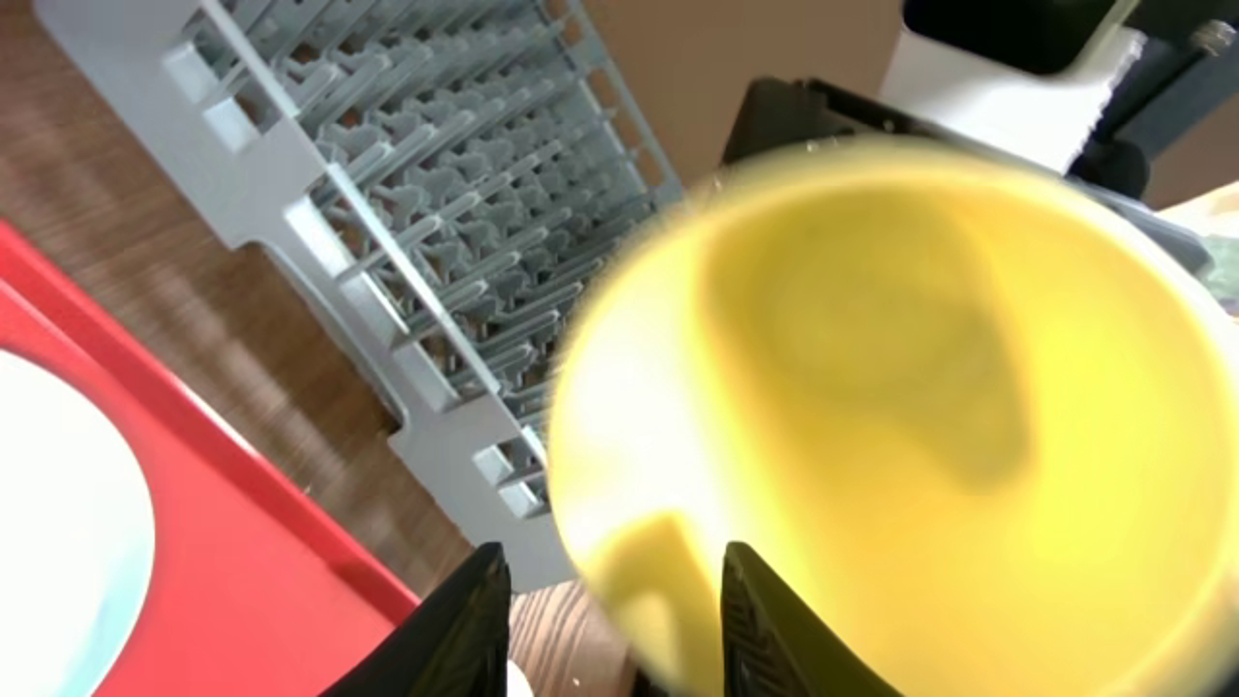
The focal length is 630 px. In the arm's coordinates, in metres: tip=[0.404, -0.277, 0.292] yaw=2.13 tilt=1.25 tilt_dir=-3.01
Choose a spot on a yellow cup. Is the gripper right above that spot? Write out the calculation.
Yellow cup: at (970, 496)
Spot straight below the gripper: (35, 690)
Gap right in the picture ≈ 0.049 m
Gap up in the picture ≈ 0.016 m
Picture right, in the arm's axes = (cos(yaw), sin(yaw)) = (cos(2.13), sin(2.13)) = (-0.531, 0.848)
Picture up, in the arm's axes = (-sin(yaw), cos(yaw)) = (-0.848, -0.531)
Move = gap right * picture right + gap up * picture up = 0.049 * (-0.531, 0.848) + 0.016 * (-0.848, -0.531) = (-0.040, 0.033) m
New position = tip + move = (0.404, -0.277) + (-0.040, 0.033) = (0.364, -0.244) m
Distance to move = sqrt((-0.040)^2 + 0.033^2) = 0.052 m
Lined up (within 0.02 m)? 0.052 >= 0.02, so no
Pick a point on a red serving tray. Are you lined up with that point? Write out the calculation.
Red serving tray: at (273, 606)
Spot straight below the gripper: (35, 690)
Gap right in the picture ≈ 0.084 m
Gap up in the picture ≈ 0.045 m
Picture right, in the arm's axes = (cos(yaw), sin(yaw)) = (cos(2.13), sin(2.13)) = (-0.531, 0.848)
Picture up, in the arm's axes = (-sin(yaw), cos(yaw)) = (-0.848, -0.531)
Move = gap right * picture right + gap up * picture up = 0.084 * (-0.531, 0.848) + 0.045 * (-0.848, -0.531) = (-0.083, 0.047) m
New position = tip + move = (0.404, -0.277) + (-0.083, 0.047) = (0.321, -0.230) m
Distance to move = sqrt((-0.083)^2 + 0.047^2) = 0.095 m
Lined up (within 0.02 m)? 0.095 >= 0.02, so no
